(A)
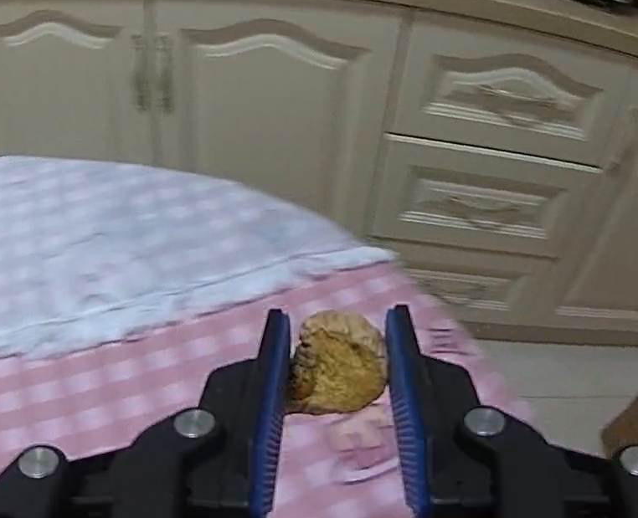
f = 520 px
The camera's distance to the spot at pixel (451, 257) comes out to 1019mm.
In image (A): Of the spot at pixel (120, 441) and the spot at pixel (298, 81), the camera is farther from the spot at pixel (298, 81).
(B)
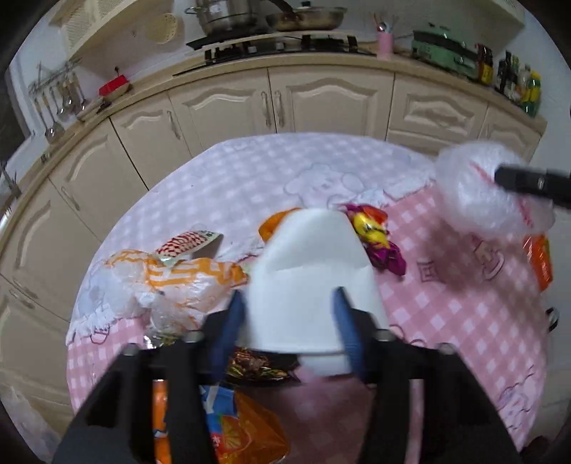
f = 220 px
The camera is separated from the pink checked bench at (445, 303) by 144mm.
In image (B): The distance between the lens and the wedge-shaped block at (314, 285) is 118mm.
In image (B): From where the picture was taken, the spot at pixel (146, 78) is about 953mm away.
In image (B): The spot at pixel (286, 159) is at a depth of 270mm.
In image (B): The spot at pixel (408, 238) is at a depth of 185mm.
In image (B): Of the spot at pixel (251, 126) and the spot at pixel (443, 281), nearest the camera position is the spot at pixel (443, 281).
